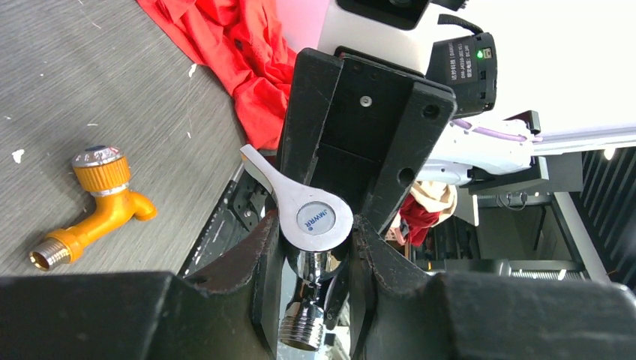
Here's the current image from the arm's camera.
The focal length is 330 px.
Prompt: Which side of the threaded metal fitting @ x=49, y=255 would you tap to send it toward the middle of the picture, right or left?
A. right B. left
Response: B. left

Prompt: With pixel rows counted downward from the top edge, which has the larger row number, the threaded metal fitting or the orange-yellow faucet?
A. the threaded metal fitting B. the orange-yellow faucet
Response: A. the threaded metal fitting

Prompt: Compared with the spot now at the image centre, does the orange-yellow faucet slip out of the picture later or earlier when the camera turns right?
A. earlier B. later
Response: A. earlier

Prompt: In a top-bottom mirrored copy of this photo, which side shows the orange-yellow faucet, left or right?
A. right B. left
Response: B. left

